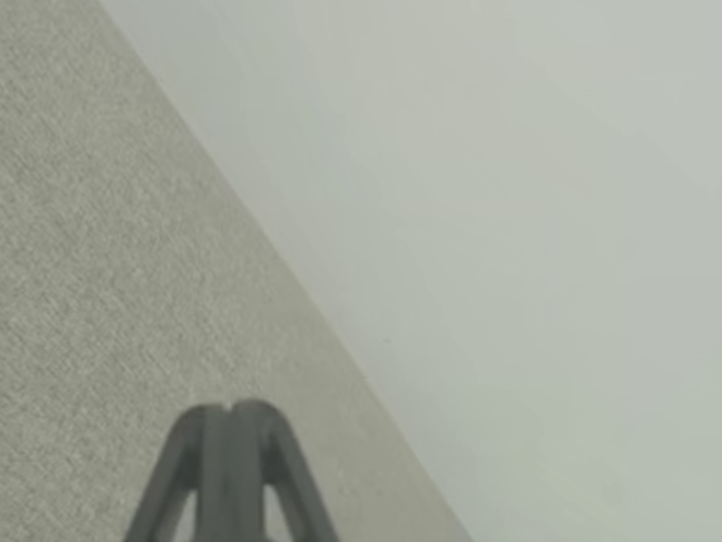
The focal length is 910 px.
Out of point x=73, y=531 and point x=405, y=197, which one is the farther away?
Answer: point x=405, y=197
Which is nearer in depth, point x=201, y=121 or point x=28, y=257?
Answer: point x=28, y=257
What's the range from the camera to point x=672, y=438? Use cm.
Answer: 76.3 cm
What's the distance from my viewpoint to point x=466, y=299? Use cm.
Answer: 69.9 cm
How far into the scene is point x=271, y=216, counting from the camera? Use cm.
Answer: 66.5 cm
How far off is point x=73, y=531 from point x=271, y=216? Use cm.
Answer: 45.5 cm
